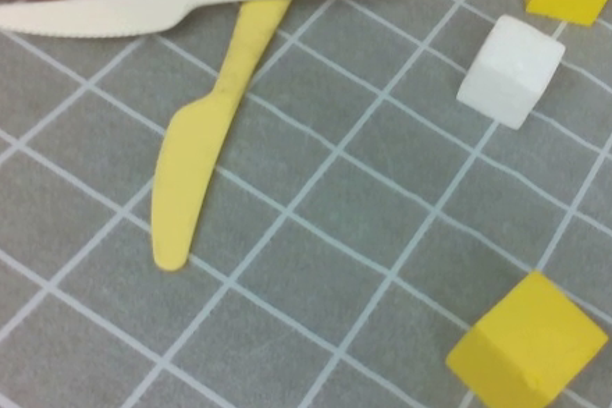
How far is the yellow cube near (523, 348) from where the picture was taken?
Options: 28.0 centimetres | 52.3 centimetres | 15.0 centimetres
28.0 centimetres
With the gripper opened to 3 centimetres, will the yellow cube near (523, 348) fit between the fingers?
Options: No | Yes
No
